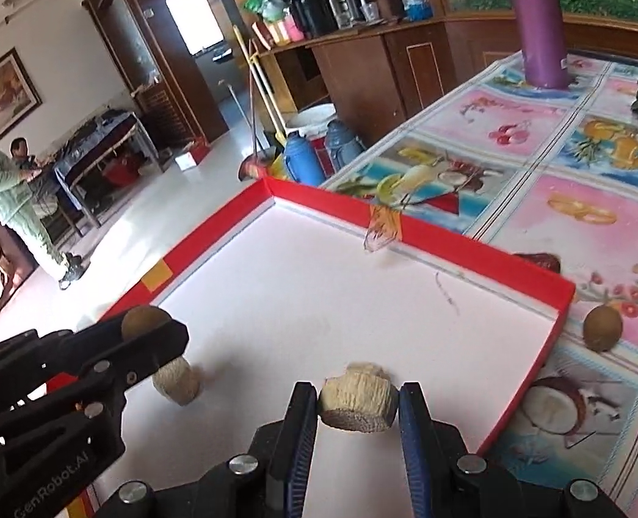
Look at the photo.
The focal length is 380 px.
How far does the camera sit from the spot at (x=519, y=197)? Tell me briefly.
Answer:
The spot at (x=519, y=197) is at a depth of 250 millimetres.
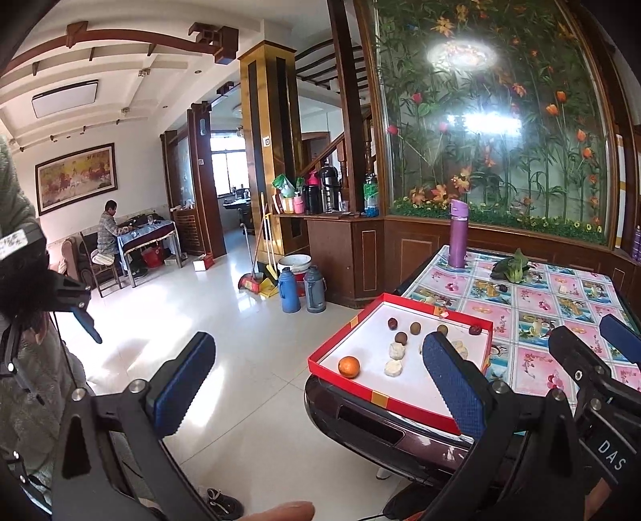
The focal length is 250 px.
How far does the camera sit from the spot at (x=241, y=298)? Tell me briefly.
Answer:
The spot at (x=241, y=298) is at a depth of 2287 millimetres.
